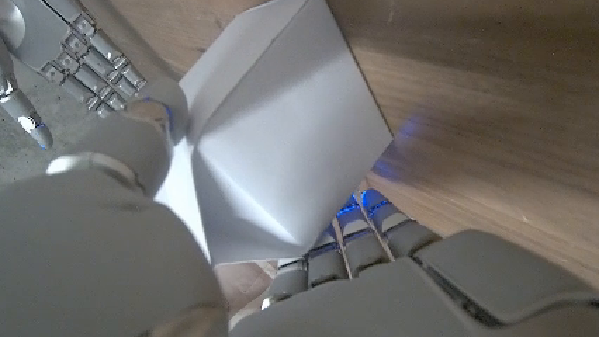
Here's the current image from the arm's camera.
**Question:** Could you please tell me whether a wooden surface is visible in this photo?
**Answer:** Yes, it is.

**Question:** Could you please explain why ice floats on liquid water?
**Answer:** Ice floats because it is less dense than liquid water.

**Question:** is the carton near (286, 131) further away than 3 inches from cam
(Y/N)
**Answer:** Y.

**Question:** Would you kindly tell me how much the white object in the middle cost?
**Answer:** I'm sorry, but its price can't be told from the photo.

**Question:** Estimate how far the spot at pixel (582, 153) lies from the spot at pixel (180, 75) in the physical scene.
**Answer:** About 17.2 inches.

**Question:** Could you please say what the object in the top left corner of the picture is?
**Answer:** A metallic robot hand.

**Question:** Please report the distance between the lens and the spot at pixel (180, 75).
**Answer:** About 17.4 inches.

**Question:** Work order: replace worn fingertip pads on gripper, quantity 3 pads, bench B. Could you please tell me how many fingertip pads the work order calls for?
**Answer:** 3 pads

**Question:** How distant is the carton near (286, 131) from the spot at pixel (570, 153)?
**Answer:** About 3.8 inches.

